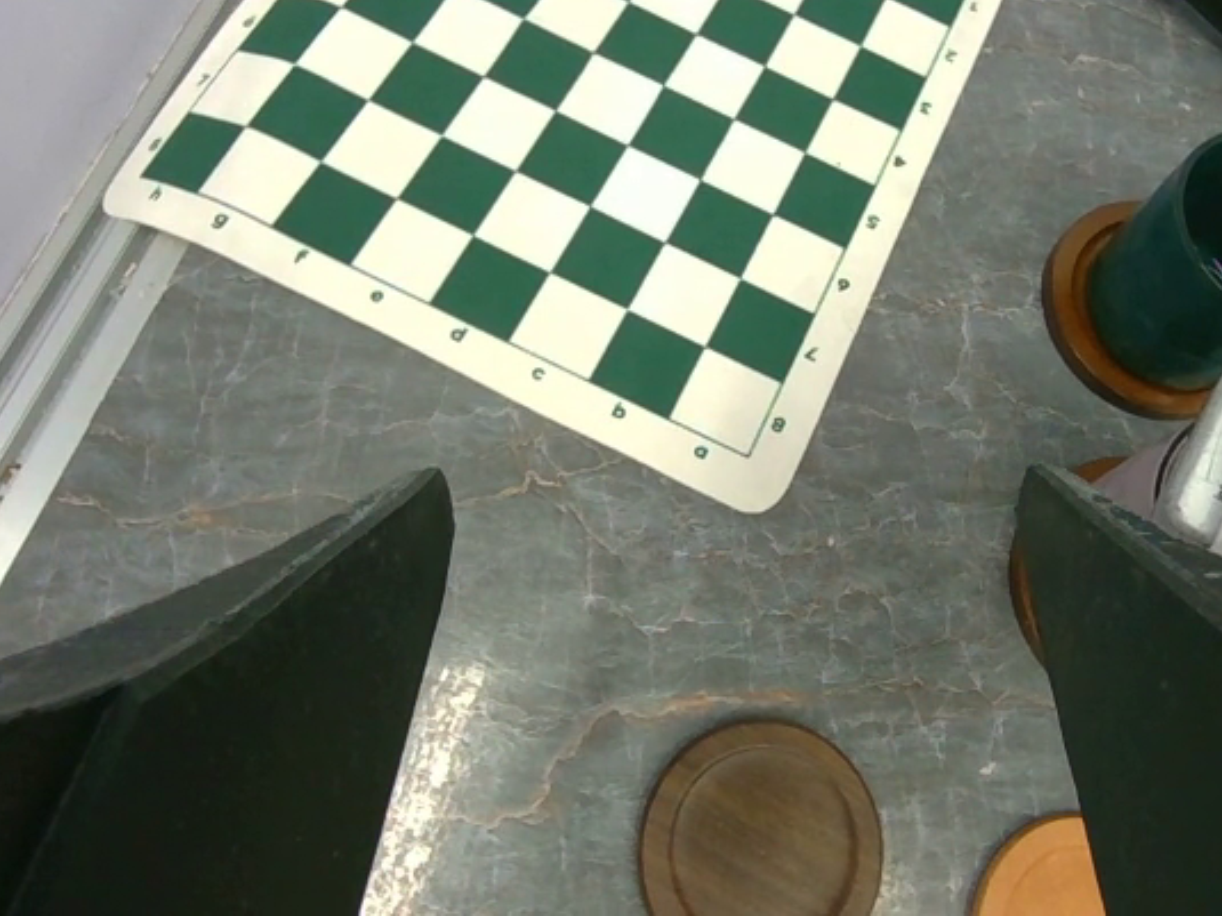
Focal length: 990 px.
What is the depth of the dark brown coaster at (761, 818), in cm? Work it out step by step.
Actual size ≈ 8.5 cm
Edges: (645, 818), (875, 818)
Size in pixels = 875 - 645 = 230 px
Distance from the camera = focal length * actual size / size in pixels = 990 * 8.5 / 230 = 36.6 cm
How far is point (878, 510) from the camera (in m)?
0.41
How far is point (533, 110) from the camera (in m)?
0.45
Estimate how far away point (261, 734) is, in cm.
9.0
